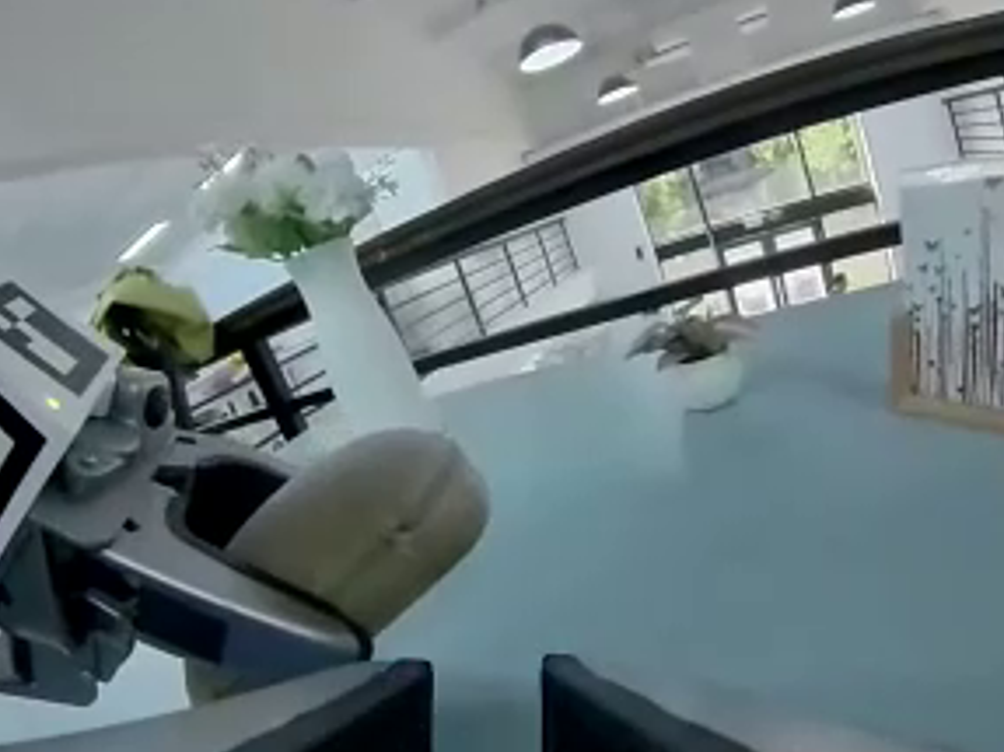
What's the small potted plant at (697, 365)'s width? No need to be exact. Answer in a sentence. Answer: In reality, the small potted plant at (697, 365) is 78 mm wide.
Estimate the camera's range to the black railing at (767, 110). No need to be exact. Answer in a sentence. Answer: From the lens, the black railing at (767, 110) is about 560 mm away.
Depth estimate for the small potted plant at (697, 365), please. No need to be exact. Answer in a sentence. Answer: The picture puts the small potted plant at (697, 365) at a depth of 379 mm.
